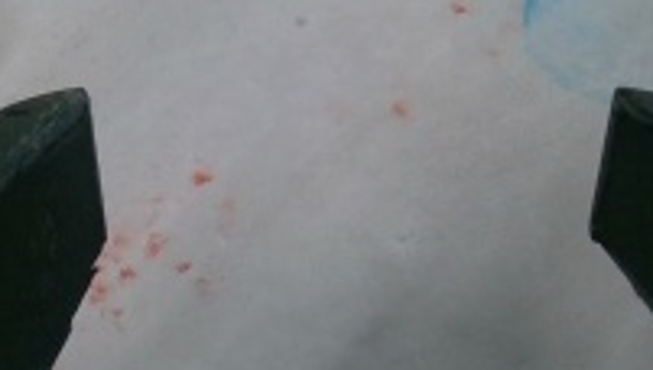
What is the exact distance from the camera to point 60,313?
0.306ft

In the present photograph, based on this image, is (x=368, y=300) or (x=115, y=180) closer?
(x=368, y=300)

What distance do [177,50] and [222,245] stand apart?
2.31 inches

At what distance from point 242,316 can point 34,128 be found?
0.06 metres

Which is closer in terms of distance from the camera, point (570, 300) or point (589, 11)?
point (570, 300)

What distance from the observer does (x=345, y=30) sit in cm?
16.6

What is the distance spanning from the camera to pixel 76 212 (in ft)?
0.33

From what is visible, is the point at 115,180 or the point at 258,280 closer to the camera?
the point at 258,280

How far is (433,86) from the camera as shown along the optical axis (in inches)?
5.95

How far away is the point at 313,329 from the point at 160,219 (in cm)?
4.5

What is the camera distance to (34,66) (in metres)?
0.19

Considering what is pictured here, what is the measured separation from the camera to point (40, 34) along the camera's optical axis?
19.6 cm

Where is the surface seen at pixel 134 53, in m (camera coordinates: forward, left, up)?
(0.181, 0.050, 0.034)

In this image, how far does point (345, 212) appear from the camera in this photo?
0.466ft

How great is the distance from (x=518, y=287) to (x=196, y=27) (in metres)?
0.10

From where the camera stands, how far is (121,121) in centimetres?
17.1

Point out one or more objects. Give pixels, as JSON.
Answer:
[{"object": "faint blue ring", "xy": [644, 11]}]

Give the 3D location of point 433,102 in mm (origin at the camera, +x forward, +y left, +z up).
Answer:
(149, -22, 18)
